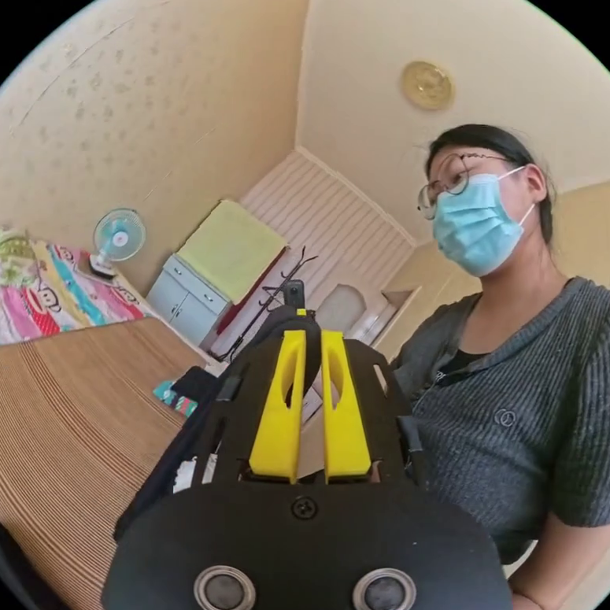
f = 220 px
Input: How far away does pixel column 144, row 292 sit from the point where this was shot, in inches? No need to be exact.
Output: 86 in
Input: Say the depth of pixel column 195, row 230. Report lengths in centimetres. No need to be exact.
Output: 239 cm
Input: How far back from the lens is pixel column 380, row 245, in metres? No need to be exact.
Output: 3.04 m
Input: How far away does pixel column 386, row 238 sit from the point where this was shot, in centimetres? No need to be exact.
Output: 305 cm
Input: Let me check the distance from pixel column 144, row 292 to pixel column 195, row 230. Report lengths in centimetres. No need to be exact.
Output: 93 cm
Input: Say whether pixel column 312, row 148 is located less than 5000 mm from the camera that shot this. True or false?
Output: true
